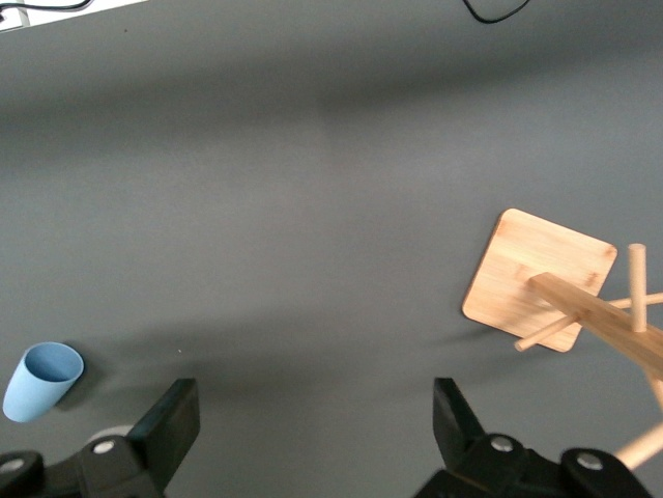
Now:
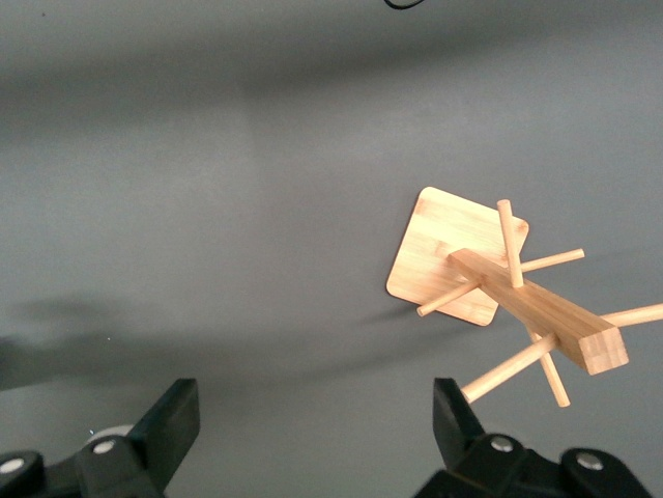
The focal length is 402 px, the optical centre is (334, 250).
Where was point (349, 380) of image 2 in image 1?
[419, 401]
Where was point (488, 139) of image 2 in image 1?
[576, 159]
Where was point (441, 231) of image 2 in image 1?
[523, 254]
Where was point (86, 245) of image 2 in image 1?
[159, 258]
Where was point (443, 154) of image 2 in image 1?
[528, 174]
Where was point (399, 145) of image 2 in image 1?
[481, 165]
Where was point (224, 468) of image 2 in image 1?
[288, 482]
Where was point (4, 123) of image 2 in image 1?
[85, 138]
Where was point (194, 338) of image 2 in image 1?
[263, 354]
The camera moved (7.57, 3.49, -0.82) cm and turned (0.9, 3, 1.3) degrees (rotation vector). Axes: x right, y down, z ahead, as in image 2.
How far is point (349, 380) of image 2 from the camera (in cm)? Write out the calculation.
Same point in image 1: (419, 401)
Lens distortion: small
Corrected for the turn = (419, 401) rotated by (-0.9, -3, -1.3) degrees = (401, 405)
Parallax in x = 401 - 349 = 52 px
Pixels from centre = 401 - 334 = 67 px
Depth = (focal length × move right - pixels from centre × move ahead) / parallax = (402 × 7.57 - 67 × (-0.82)) / 52 = (3043.14 - (-54.94)) / 52 = 3098.08 / 52 = 59.6 cm
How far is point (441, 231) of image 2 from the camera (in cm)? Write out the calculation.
Same point in image 1: (523, 254)
Lens distortion: small
Corrected for the turn = (523, 254) rotated by (-0.9, -3, -1.3) degrees = (498, 256)
Parallax in x = 498 - 441 = 57 px
Pixels from centre = 498 - 334 = 164 px
Depth = (focal length × move right - pixels from centre × move ahead) / parallax = (402 × 7.57 - 164 × (-0.82)) / 57 = (3043.14 - (-134.48)) / 57 = 3177.62 / 57 = 55.7 cm
